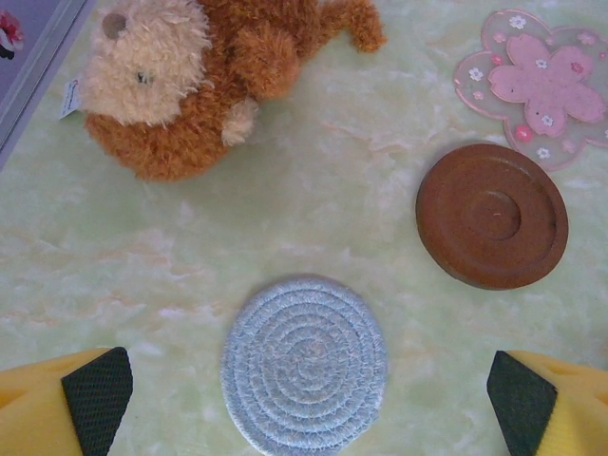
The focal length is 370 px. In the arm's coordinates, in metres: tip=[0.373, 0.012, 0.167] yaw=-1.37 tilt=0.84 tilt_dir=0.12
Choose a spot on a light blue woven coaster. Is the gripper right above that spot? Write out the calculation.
Light blue woven coaster: pixel (304, 361)
Spot straight below the gripper: (288, 349)
Error right in the image ≈ 0.011 m
Error up in the image ≈ -0.007 m
Image right, in the arm's axes = (cos(yaw), sin(yaw)) = (cos(-1.37), sin(-1.37)) = (0.199, -0.980)
Image up, in the arm's axes = (-sin(yaw), cos(yaw)) = (0.980, 0.199)
Move = error right · image right + error up · image up = 0.011 · (0.199, -0.980) + (-0.007) · (0.980, 0.199) = (-0.005, -0.012) m
Target = tip + move = (0.373, 0.012) + (-0.005, -0.012) = (0.368, 0.000) m
Distance to move = √((-0.005)² + (-0.012)²) = 0.013 m
Lined up (within 0.02 m)? 0.013 < 0.02, so yes
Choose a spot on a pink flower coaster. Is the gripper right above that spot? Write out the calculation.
Pink flower coaster: pixel (537, 85)
Spot straight below the gripper: (288, 349)
Error right in the image ≈ 0.205 m
Error up in the image ≈ 0.214 m
Image right, in the arm's axes = (cos(yaw), sin(yaw)) = (cos(-1.37), sin(-1.37)) = (0.199, -0.980)
Image up, in the arm's axes = (-sin(yaw), cos(yaw)) = (0.980, 0.199)
Move = error right · image right + error up · image up = 0.205 · (0.199, -0.980) + 0.214 · (0.980, 0.199) = (0.251, -0.158) m
Target = tip + move = (0.373, 0.012) + (0.251, -0.158) = (0.624, -0.146) m
Distance to move = √(0.251² + (-0.158)²) = 0.297 m
Lined up (within 0.02 m)? 0.297 ≥ 0.02, so no
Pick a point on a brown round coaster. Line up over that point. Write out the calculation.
Brown round coaster: pixel (491, 215)
Spot straight below the gripper: (288, 349)
Error right in the image ≈ 0.146 m
Error up in the image ≈ 0.095 m
Image right, in the arm's axes = (cos(yaw), sin(yaw)) = (cos(-1.37), sin(-1.37)) = (0.199, -0.980)
Image up, in the arm's axes = (-sin(yaw), cos(yaw)) = (0.980, 0.199)
Move = error right · image right + error up · image up = 0.146 · (0.199, -0.980) + 0.095 · (0.980, 0.199) = (0.122, -0.124) m
Target = tip + move = (0.373, 0.012) + (0.122, -0.124) = (0.495, -0.112) m
Distance to move = √(0.122² + (-0.124)²) = 0.174 m
Lined up already (within 0.02 m)? 0.174 ≥ 0.02, so no
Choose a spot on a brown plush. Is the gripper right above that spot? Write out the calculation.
Brown plush: pixel (190, 76)
Spot straight below the gripper: (288, 349)
Error right in the image ≈ -0.059 m
Error up in the image ≈ 0.137 m
Image right, in the arm's axes = (cos(yaw), sin(yaw)) = (cos(-1.37), sin(-1.37)) = (0.199, -0.980)
Image up, in the arm's axes = (-sin(yaw), cos(yaw)) = (0.980, 0.199)
Move = error right · image right + error up · image up = -0.059 · (0.199, -0.980) + 0.137 · (0.980, 0.199) = (0.123, 0.085) m
Target = tip + move = (0.373, 0.012) + (0.123, 0.085) = (0.496, 0.097) m
Distance to move = √(0.123² + 0.085²) = 0.150 m
Lined up (within 0.02 m)? 0.150 ≥ 0.02, so no
